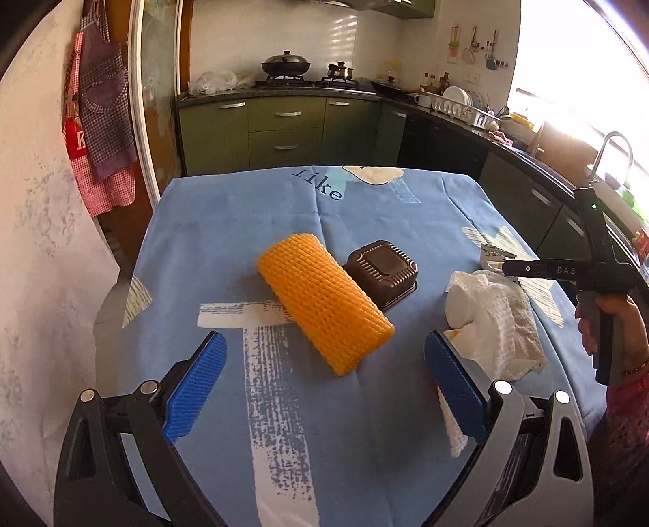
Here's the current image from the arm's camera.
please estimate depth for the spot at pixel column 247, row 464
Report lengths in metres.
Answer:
0.12 m
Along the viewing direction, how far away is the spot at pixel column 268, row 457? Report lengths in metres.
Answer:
0.13 m
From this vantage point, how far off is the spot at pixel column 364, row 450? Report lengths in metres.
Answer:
0.14 m
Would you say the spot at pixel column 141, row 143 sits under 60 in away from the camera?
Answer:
yes
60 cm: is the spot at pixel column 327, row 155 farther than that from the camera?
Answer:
yes
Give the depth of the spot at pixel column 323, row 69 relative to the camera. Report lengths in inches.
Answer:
57 in
